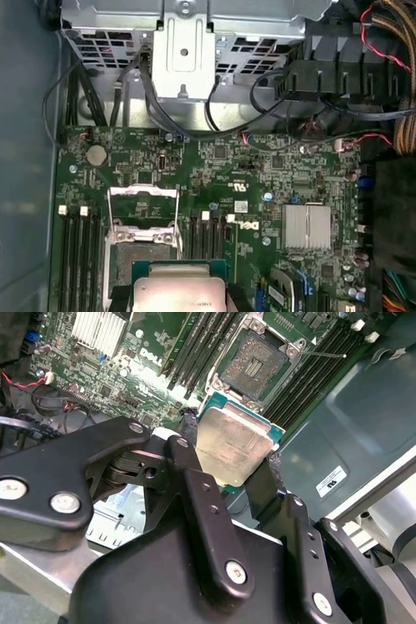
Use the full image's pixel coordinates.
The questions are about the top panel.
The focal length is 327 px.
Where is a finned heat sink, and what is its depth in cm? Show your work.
Position in the image: (306, 227)
Edge pixels: (283, 226), (331, 226)
Size in the image = 331 - 283 = 48 px
Actual size ≈ 4.6 cm
Depth = focal length · actual size / size in the image = 327 · 4.6 / 48 = 31.3 cm
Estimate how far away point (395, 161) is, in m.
0.276
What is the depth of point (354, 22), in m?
0.252
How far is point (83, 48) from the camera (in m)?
0.293
